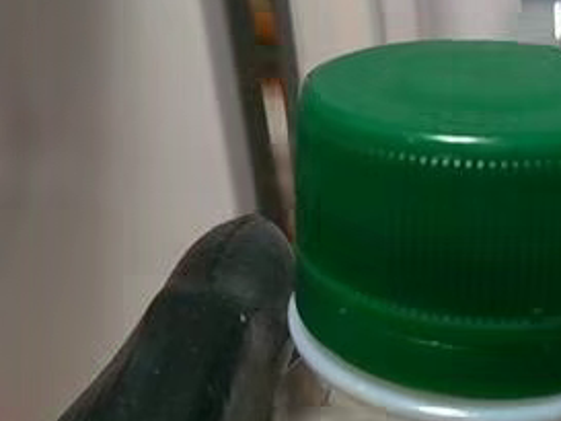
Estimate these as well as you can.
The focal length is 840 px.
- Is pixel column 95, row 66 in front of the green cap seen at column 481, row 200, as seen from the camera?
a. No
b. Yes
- a. No
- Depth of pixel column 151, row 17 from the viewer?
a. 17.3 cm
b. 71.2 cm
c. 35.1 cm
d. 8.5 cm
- c. 35.1 cm
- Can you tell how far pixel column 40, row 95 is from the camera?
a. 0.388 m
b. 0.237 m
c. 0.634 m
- a. 0.388 m
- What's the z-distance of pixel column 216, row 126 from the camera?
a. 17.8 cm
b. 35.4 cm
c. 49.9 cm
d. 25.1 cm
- b. 35.4 cm
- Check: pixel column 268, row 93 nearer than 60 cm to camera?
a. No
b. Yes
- b. Yes
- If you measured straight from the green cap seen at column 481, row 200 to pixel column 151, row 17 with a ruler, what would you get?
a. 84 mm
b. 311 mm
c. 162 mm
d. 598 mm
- b. 311 mm
